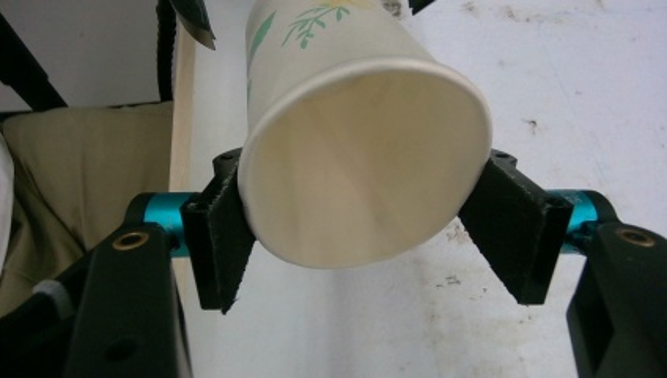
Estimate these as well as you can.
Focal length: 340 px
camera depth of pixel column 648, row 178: 25.7 centimetres
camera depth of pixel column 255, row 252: 21.3 centimetres
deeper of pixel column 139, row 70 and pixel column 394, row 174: pixel column 139, row 70
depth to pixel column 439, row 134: 9.0 centimetres
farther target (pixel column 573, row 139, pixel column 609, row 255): pixel column 573, row 139
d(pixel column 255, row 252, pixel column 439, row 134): 15.5 centimetres
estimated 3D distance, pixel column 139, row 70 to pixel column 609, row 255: 120.7 centimetres
